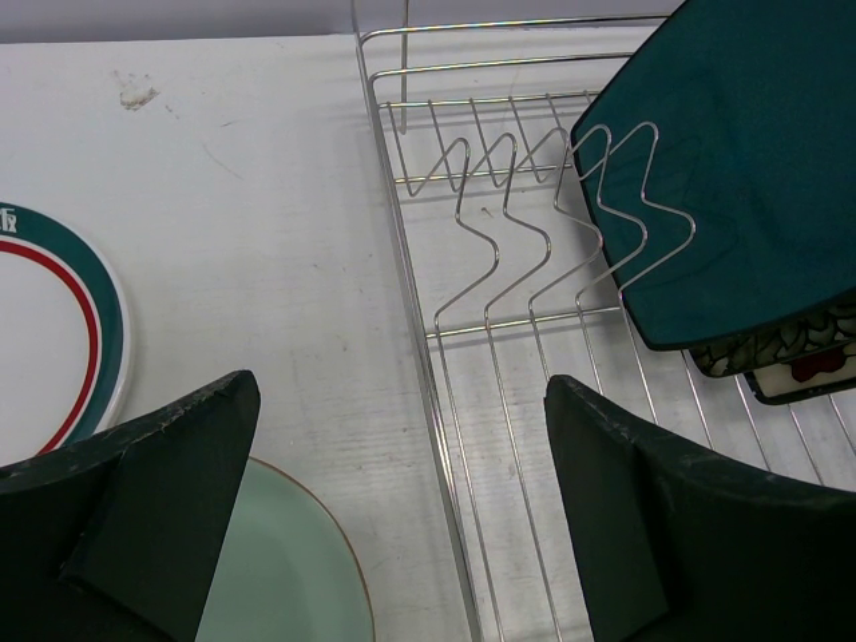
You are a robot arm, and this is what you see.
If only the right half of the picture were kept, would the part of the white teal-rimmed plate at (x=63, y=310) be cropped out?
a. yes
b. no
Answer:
a.
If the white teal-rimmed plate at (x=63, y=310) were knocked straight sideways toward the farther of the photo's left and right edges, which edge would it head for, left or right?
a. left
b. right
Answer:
b.
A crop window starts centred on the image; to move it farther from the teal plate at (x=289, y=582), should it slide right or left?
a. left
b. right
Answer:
b.
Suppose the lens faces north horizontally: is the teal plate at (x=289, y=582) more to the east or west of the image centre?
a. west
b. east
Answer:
a.
